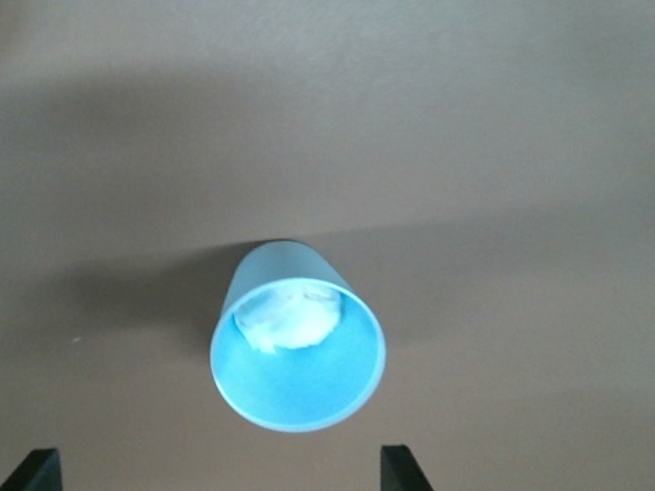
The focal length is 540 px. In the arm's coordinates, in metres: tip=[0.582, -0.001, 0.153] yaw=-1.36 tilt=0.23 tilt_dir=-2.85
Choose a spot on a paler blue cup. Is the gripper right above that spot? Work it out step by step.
Paler blue cup: at (306, 387)
Spot straight below the gripper: (230, 283)
Error right in the image ≈ 0.038 m
Error up in the image ≈ -0.047 m
Image right, in the arm's axes = (cos(yaw), sin(yaw)) = (cos(-1.36), sin(-1.36)) = (0.209, -0.978)
Image up, in the arm's axes = (-sin(yaw), cos(yaw)) = (0.978, 0.209)
Move = error right * image right + error up * image up = 0.038 * (0.209, -0.978) + (-0.047) * (0.978, 0.209) = (-0.038, -0.047) m
Target = tip + move = (0.582, -0.001) + (-0.038, -0.047) = (0.544, -0.048) m
Length of the move = sqrt((-0.038)^2 + (-0.047)^2) = 0.060 m
Lined up (within 0.02 m)? 0.060 >= 0.02, so no
